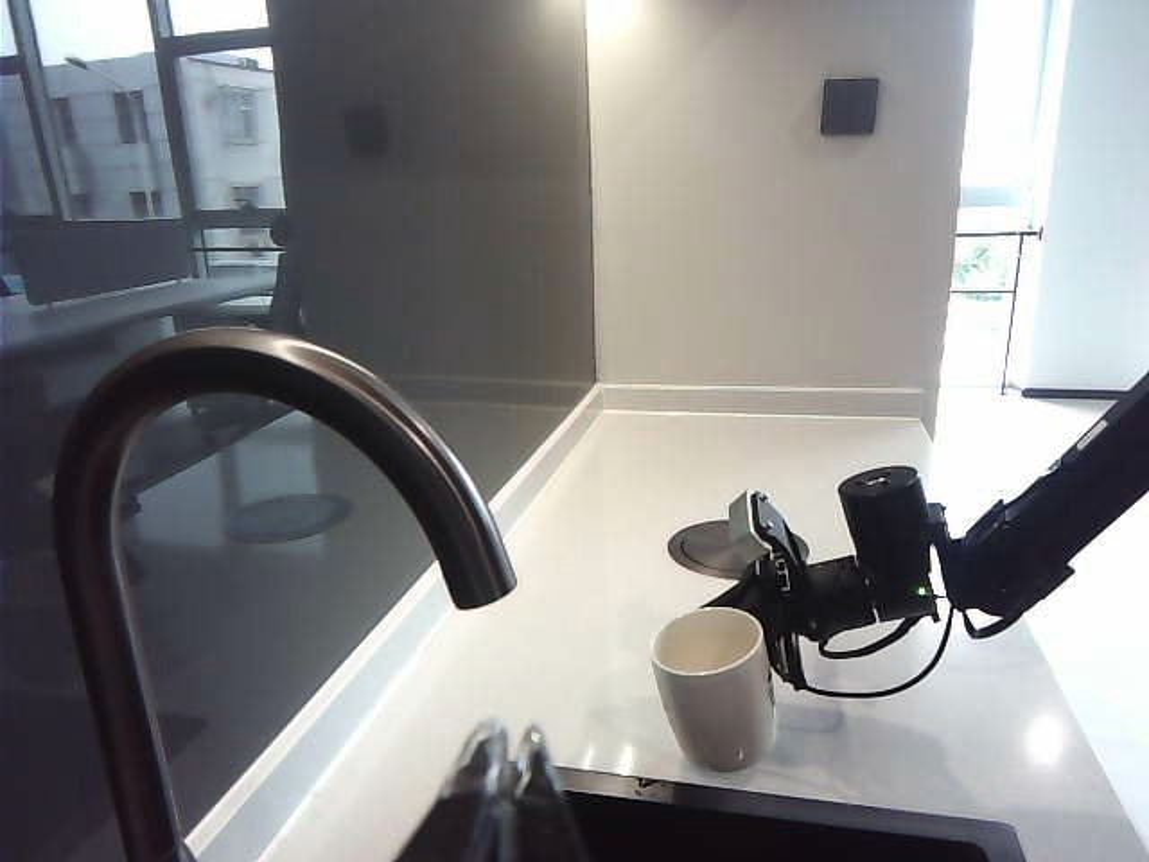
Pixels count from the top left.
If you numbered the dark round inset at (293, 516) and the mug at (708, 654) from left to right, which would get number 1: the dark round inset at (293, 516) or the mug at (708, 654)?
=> The dark round inset
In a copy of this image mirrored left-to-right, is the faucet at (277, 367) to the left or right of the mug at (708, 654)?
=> Right
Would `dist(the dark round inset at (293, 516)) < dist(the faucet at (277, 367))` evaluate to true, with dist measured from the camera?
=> No
